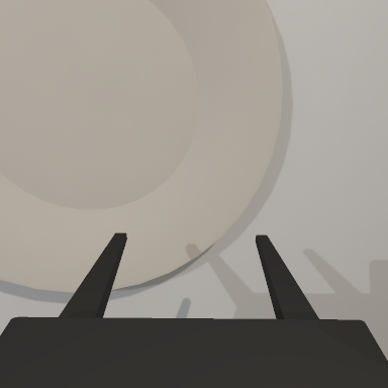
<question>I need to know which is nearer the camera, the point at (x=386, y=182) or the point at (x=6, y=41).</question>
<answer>point at (x=6, y=41)</answer>
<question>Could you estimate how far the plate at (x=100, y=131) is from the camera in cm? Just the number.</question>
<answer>19.4</answer>
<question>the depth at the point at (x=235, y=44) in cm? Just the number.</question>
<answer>18.8</answer>
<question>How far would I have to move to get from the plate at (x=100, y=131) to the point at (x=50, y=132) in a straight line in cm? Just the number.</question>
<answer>3.2</answer>
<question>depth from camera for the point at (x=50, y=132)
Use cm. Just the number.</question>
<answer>18.9</answer>
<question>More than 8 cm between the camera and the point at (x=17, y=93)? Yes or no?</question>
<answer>yes</answer>
